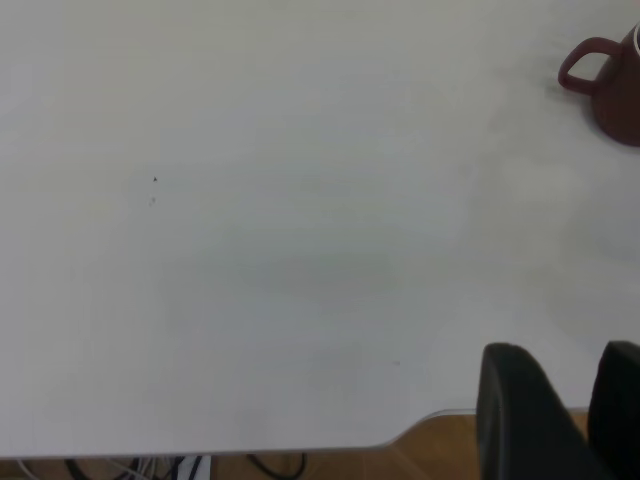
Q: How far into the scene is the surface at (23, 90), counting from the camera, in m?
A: 0.610 m.
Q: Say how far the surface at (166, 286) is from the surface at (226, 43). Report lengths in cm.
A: 27.3 cm.
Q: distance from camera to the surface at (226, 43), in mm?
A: 635 mm.
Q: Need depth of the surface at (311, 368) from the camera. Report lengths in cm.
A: 48.2 cm.
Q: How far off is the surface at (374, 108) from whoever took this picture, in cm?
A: 59.4 cm.
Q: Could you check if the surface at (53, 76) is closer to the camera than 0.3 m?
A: No.
